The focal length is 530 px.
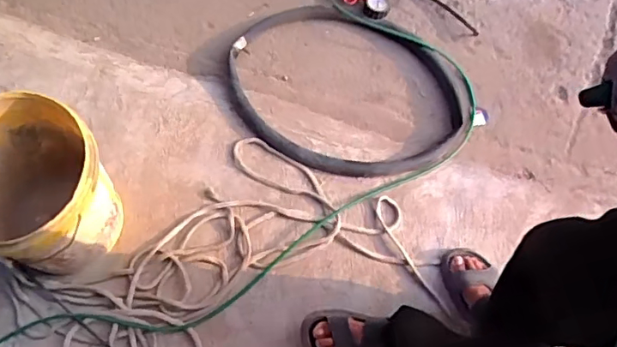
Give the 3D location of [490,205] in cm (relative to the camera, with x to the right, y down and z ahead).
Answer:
(44.7, 7.7, 139.8)

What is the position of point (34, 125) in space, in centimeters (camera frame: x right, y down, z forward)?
(-57.8, -10.1, 104.9)

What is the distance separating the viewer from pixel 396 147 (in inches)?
56.11

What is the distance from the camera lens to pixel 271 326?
1187mm

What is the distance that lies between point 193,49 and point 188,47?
22 mm

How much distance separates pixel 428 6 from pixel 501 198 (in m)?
0.59

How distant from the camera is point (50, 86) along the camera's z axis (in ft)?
4.42

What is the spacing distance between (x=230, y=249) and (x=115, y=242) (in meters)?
0.27

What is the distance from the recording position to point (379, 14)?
1532 millimetres

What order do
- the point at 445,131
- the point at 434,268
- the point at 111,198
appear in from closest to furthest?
the point at 111,198, the point at 434,268, the point at 445,131

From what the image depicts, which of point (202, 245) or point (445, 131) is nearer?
point (202, 245)

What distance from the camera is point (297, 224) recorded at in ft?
4.19

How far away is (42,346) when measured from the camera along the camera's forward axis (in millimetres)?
1116

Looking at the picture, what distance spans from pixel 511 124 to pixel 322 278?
687mm

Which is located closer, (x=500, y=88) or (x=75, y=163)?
(x=75, y=163)

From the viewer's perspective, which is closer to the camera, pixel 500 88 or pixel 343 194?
pixel 343 194

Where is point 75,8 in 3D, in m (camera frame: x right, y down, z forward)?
(-0.691, -0.490, 1.470)

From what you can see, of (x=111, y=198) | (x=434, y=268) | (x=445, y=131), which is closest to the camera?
(x=111, y=198)

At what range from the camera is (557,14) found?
1602 mm

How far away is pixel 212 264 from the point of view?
1.22 meters

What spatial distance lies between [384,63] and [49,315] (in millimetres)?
1066

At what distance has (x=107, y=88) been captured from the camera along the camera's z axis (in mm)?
1366

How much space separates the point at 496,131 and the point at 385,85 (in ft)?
1.04
